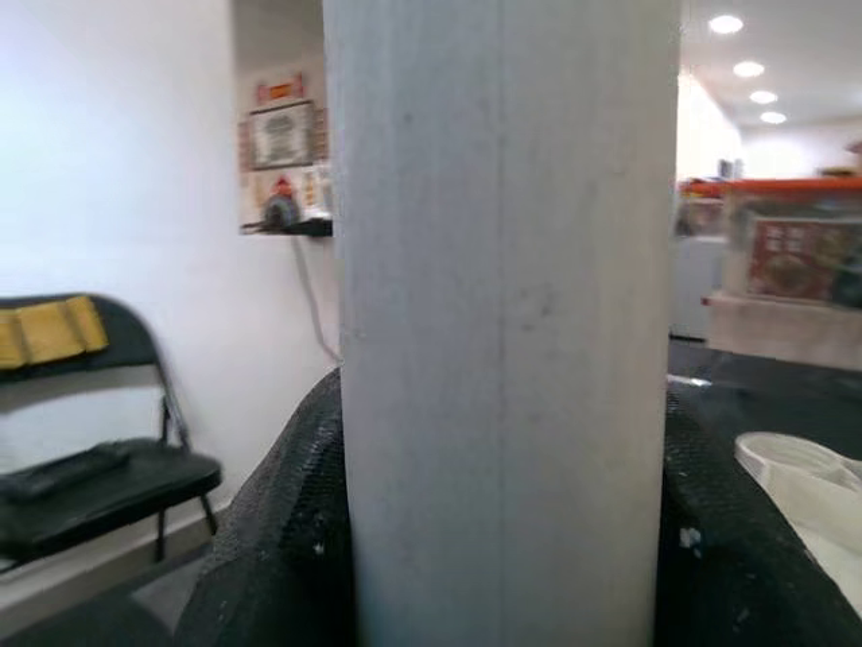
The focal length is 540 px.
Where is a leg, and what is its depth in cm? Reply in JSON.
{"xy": [505, 324], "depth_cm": 5.4}
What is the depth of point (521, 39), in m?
0.053
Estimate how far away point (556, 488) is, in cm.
5.5
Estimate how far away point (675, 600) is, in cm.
6.0
